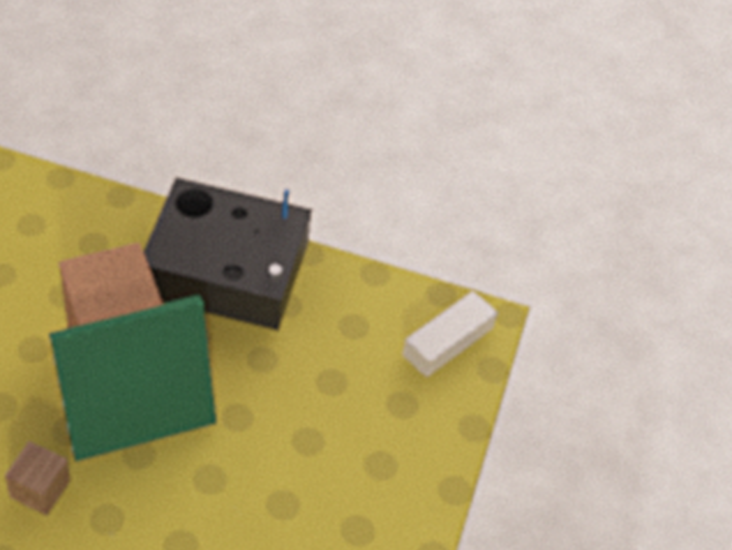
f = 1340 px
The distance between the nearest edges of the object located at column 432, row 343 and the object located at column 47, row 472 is 26.9 cm.
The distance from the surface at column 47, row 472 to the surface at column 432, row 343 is 30.2 cm.
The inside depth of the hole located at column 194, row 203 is 3.1 cm.
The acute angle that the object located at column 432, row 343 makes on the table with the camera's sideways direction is 43 degrees.
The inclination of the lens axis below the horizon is 52 degrees.
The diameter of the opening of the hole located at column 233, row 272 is 1.6 cm.
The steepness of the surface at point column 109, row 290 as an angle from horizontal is 0 degrees.
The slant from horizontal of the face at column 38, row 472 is 1 degree.
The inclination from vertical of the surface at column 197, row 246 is 90 degrees.
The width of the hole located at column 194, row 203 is 3.1 cm.
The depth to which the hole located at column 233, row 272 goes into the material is 0.6 cm.
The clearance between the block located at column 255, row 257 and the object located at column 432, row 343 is 9.6 cm.
